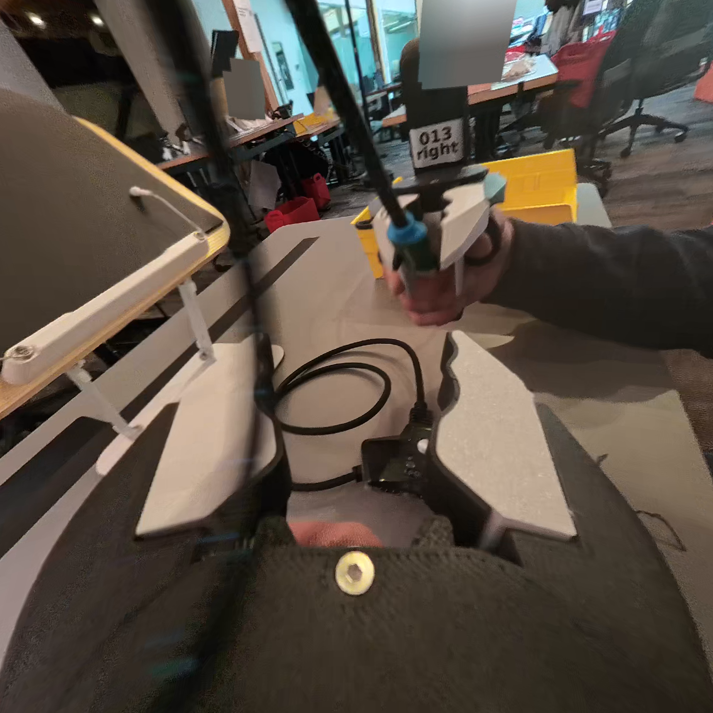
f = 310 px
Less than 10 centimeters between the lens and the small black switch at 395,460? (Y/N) N.
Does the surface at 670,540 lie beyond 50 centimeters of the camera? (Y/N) N.
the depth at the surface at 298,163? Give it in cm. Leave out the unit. 325.3
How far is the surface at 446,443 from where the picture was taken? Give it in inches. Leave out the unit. 3.0
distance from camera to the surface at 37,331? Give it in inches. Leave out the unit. 8.9
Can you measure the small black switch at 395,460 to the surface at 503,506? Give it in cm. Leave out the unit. 18.2
